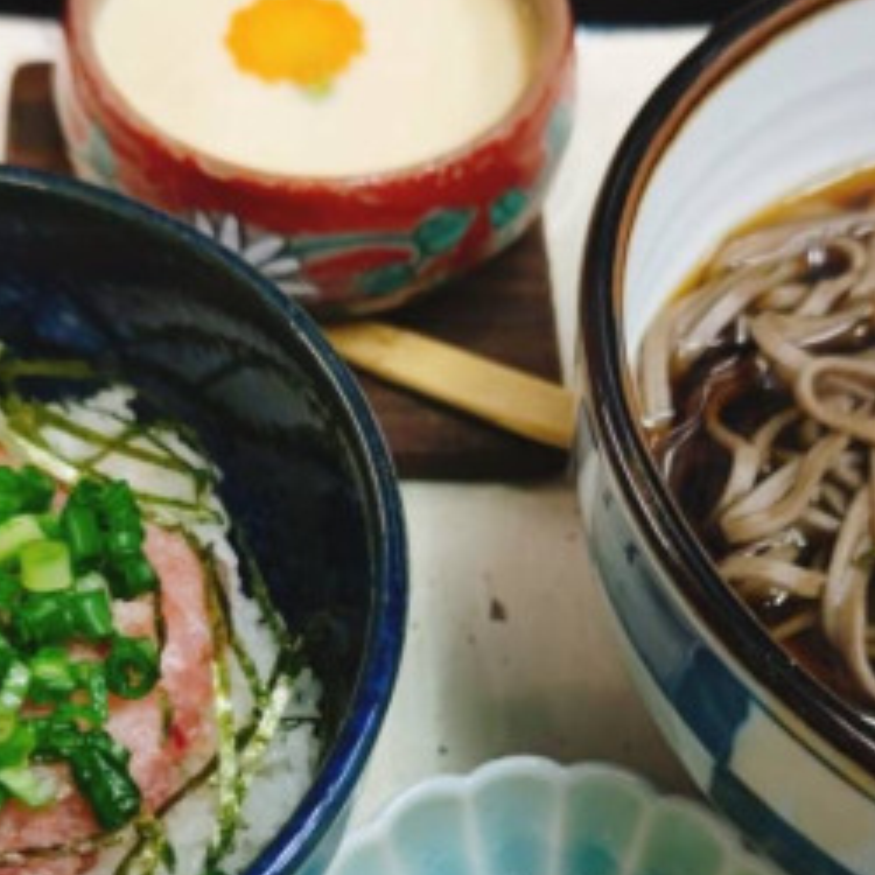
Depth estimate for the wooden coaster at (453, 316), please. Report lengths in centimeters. Looks like 31.1 centimeters.
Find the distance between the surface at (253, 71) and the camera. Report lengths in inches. Roughly 12.5 inches.
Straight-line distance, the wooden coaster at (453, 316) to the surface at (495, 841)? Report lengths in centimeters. Estimated: 9.0 centimeters.
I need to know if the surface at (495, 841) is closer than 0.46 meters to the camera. Yes.
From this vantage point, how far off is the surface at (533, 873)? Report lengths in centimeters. 26.4 centimeters from the camera.
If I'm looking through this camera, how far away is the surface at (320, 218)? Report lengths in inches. I'd say 11.2 inches.
